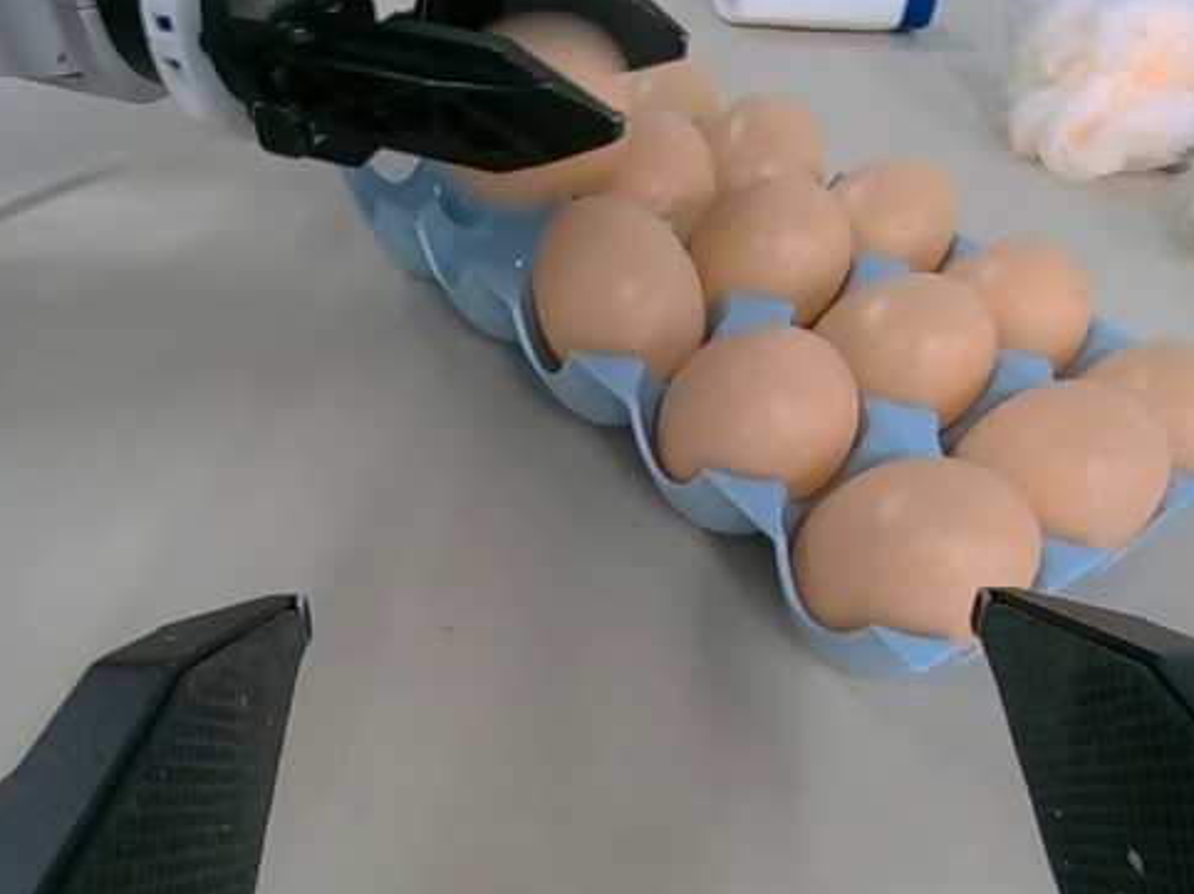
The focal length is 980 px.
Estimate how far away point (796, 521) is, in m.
0.219
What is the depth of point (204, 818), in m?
0.076
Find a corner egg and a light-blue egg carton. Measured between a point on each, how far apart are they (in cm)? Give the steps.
Corner egg: pixel (615, 286), depth ≈ 23.8 cm
Light-blue egg carton: pixel (459, 243), depth ≈ 27.2 cm
Offset in the image plane ≈ 4.7 cm
Depth offset = 27.2 - 23.8 = 3.4 cm
Straight-line distance = √(offset in the image plane² + depth offset²) = √(4.7² + 3.4²) = 5.8 cm
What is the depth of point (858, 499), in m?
0.204
